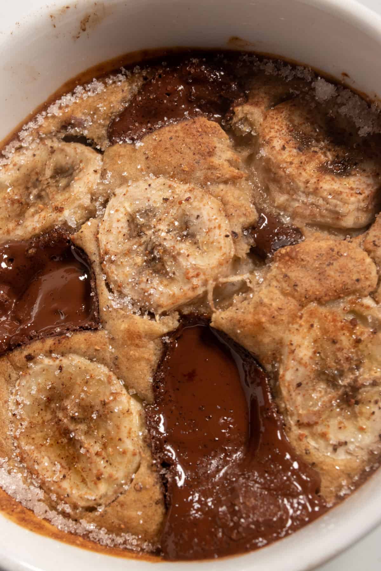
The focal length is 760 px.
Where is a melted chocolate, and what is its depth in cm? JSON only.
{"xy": [223, 451], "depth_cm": 16.8}
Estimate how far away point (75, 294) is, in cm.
18.0
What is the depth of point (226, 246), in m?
0.172
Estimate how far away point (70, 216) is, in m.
0.182
